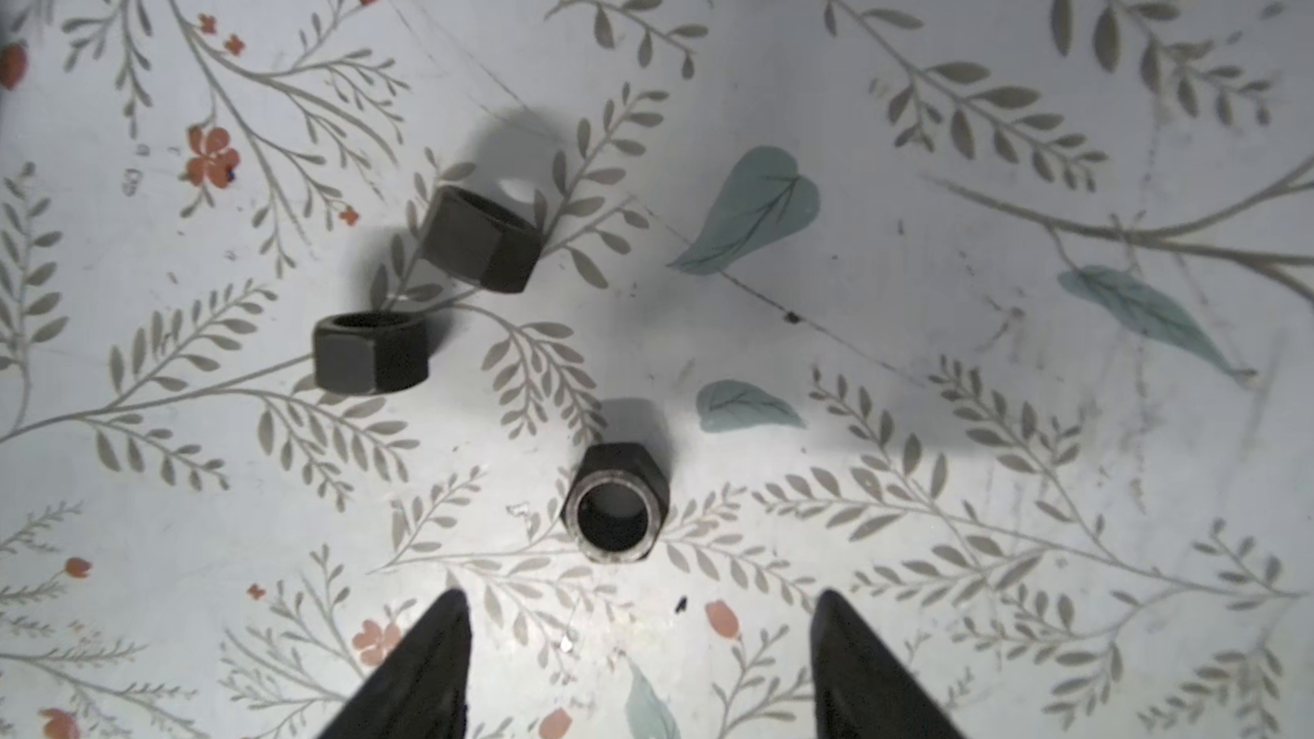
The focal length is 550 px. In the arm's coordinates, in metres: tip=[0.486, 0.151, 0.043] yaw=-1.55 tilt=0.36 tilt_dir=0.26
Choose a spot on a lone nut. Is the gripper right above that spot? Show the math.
Lone nut: at (618, 504)
Spot straight below the gripper: (644, 555)
Offset right in the image ≈ -0.007 m
Offset up in the image ≈ 0.006 m
Image right, in the arm's axes = (cos(yaw), sin(yaw)) = (cos(-1.55), sin(-1.55)) = (0.021, -1.000)
Image up, in the arm's axes = (-sin(yaw), cos(yaw)) = (1.000, 0.021)
Move = offset right × image right + offset up × image up = -0.007 × (0.021, -1.000) + 0.006 × (1.000, 0.021) = (0.006, 0.007) m
Goal = tip + move = (0.486, 0.151) + (0.006, 0.007) = (0.492, 0.158) m
Distance to move = √(0.006² + 0.007²) = 0.009 m
Lined up (within 0.02 m)? 0.009 < 0.02, so yes
